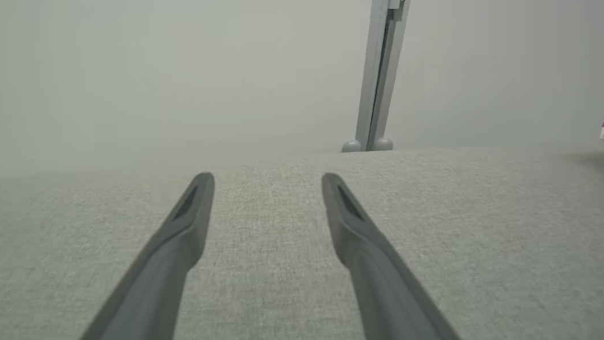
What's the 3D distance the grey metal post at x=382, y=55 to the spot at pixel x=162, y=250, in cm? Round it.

55

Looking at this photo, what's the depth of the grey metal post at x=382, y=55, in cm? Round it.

53

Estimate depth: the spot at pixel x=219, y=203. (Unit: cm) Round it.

21

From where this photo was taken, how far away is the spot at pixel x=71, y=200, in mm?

216

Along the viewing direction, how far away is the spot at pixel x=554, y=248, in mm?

172

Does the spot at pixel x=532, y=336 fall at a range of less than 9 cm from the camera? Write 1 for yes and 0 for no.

0

